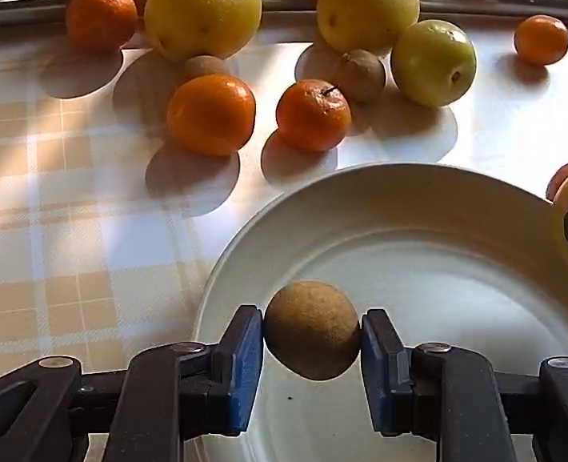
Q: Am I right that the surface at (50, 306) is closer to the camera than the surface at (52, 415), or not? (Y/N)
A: N
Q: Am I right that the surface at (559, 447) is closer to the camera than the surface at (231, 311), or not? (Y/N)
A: Y
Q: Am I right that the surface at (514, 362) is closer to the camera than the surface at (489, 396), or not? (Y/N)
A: N
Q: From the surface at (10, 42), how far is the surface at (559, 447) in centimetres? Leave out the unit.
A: 31.6
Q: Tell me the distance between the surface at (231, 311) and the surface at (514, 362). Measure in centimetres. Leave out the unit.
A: 11.3
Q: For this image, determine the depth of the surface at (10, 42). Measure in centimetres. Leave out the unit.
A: 29.2
